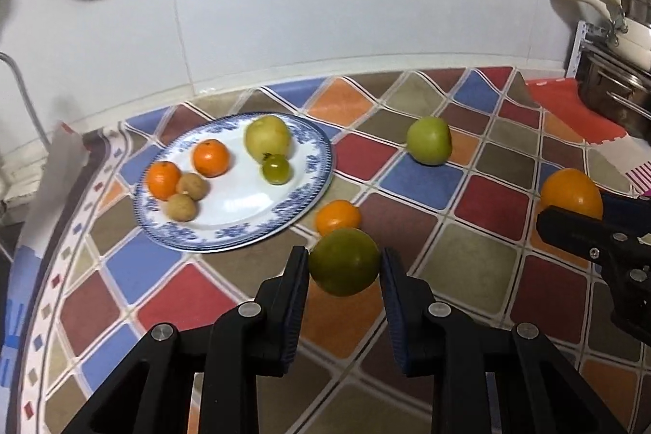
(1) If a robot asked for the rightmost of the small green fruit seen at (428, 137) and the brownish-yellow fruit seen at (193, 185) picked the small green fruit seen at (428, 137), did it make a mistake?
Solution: no
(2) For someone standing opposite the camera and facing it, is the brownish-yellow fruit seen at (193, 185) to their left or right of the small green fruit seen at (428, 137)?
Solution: right
